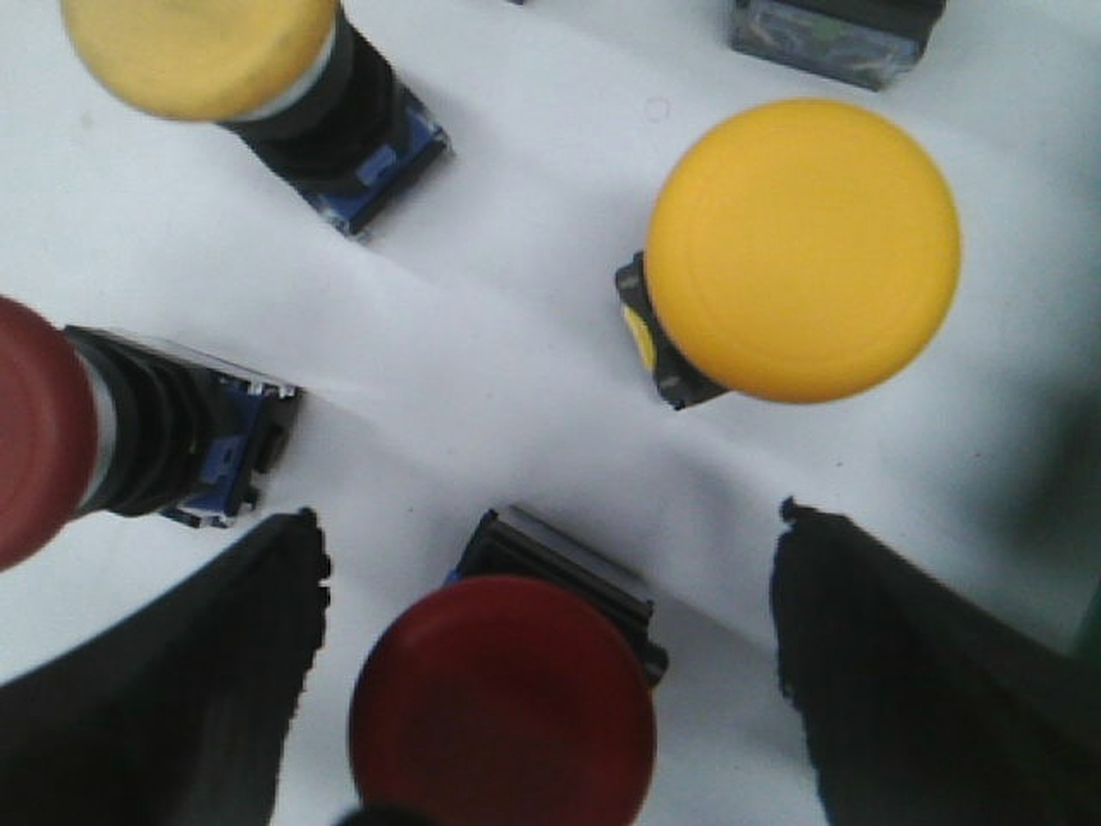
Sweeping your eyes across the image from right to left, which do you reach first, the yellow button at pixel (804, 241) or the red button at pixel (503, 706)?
the yellow button

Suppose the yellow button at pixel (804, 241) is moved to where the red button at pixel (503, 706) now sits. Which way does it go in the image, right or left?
left

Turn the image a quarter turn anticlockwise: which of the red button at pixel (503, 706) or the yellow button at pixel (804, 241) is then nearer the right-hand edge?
the red button

